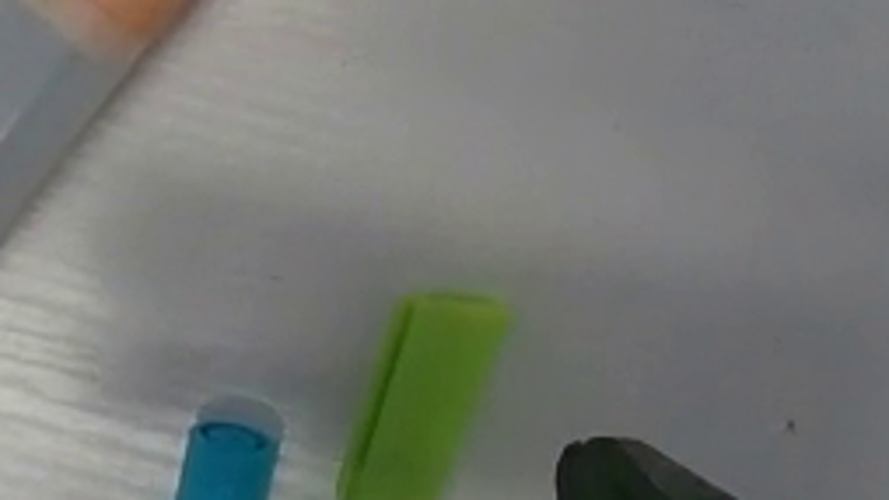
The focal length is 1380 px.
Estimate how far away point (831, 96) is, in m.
0.174
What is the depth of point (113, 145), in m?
0.187
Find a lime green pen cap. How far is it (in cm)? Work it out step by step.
Location: (446, 337)
Endpoints: (362, 414), (457, 450)
Apparent size = √((457 − 362)² + (450 − 414)²) = 102 px
Actual size ≈ 1.4 cm
Depth = focal length × actual size ÷ apparent size = 1380 × 1.4 ÷ 102 = 18.9 cm
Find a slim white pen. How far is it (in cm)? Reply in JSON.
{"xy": [236, 435], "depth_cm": 19.1}
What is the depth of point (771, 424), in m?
0.184
